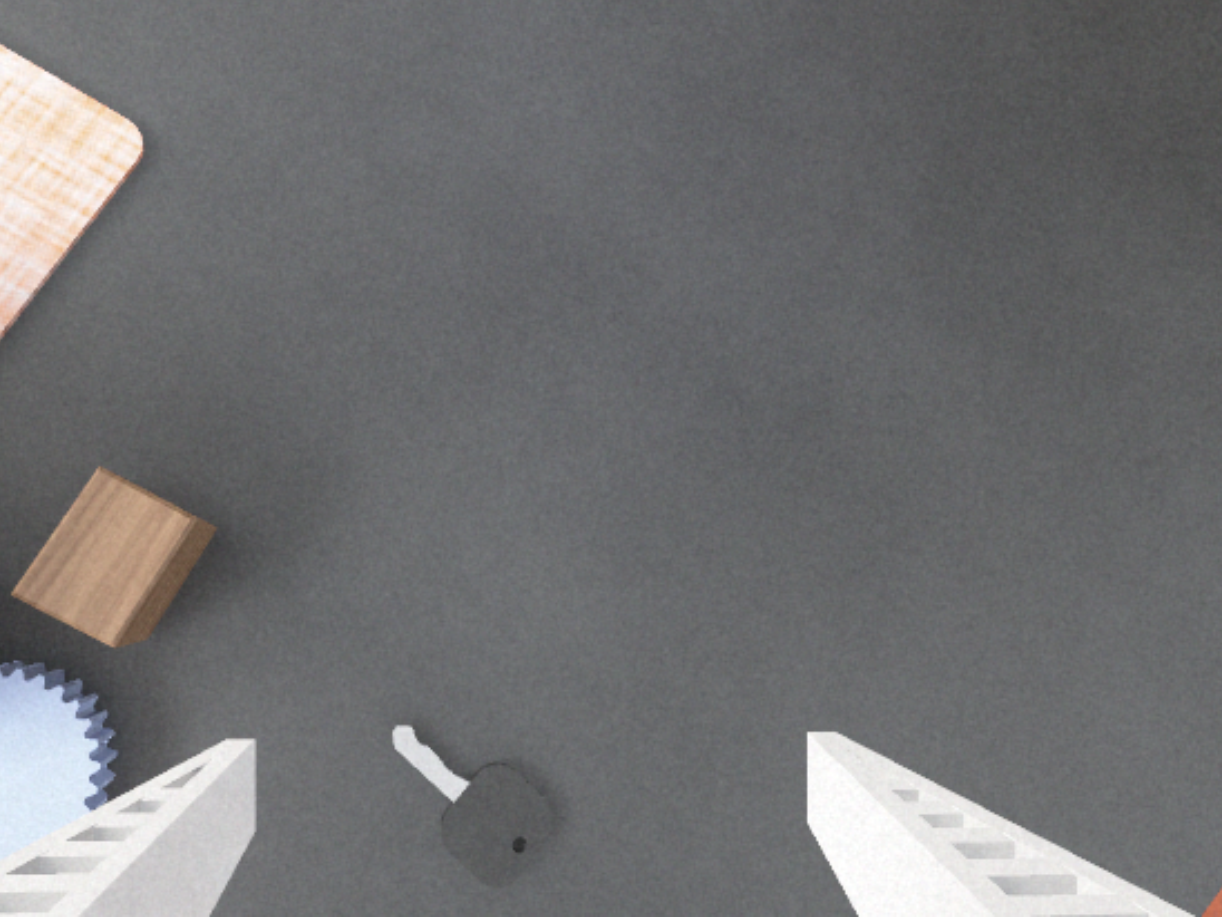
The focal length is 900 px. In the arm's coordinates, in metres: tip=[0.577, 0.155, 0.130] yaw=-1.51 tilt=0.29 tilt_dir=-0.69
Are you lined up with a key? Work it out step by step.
Key: at (485, 813)
Where the gripper would land: (455, 702)
Error right in the image ≈ 0.008 m
Error up in the image ≈ -0.029 m
Image right, in the arm's axes = (cos(yaw), sin(yaw)) = (cos(-1.51), sin(-1.51)) = (0.061, -0.998)
Image up, in the arm's axes = (-sin(yaw), cos(yaw)) = (0.998, 0.061)
Move = error right × image right + error up × image up = 0.008 × (0.061, -0.998) + (-0.029) × (0.998, 0.061) = (-0.028, -0.010) m
Goal = tip + move = (0.577, 0.155) + (-0.028, -0.010) = (0.549, 0.145) m
Distance to move = √((-0.028)² + (-0.010)²) = 0.030 m
Lined up (within 0.02 m)? 0.030 ≥ 0.02, so no
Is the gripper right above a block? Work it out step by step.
Block: at (114, 561)
Where the gripper would land: (455, 702)
Error right in the image ≈ -0.081 m
Error up in the image ≈ 0.037 m
Image right, in the arm's axes = (cos(yaw), sin(yaw)) = (cos(-1.51), sin(-1.51)) = (0.061, -0.998)
Image up, in the arm's axes = (-sin(yaw), cos(yaw)) = (0.998, 0.061)
Move = error right × image right + error up × image up = -0.081 × (0.061, -0.998) + 0.037 × (0.998, 0.061) = (0.032, 0.083) m
Goal = tip + move = (0.577, 0.155) + (0.032, 0.083) = (0.609, 0.238) m
Distance to move = √(0.032² + 0.083²) = 0.089 m
Lined up (within 0.02 m)? 0.089 ≥ 0.02, so no
